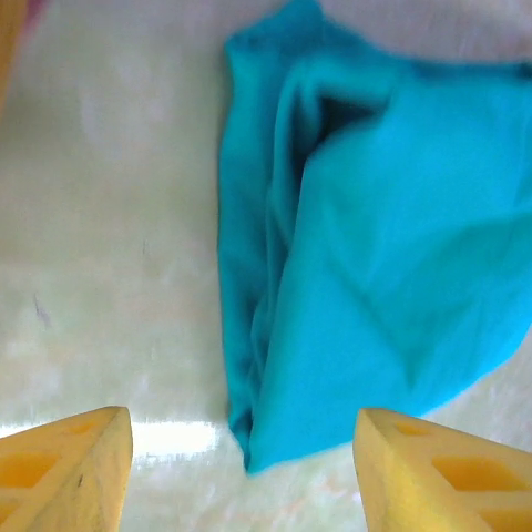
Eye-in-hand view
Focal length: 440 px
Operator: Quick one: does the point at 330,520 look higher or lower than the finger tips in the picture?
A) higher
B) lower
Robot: B
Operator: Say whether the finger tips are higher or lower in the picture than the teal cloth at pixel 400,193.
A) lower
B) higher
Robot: A
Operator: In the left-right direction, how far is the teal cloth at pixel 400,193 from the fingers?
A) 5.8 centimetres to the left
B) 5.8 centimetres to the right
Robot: B
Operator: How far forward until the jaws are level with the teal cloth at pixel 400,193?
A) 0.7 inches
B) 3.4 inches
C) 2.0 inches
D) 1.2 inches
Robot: B
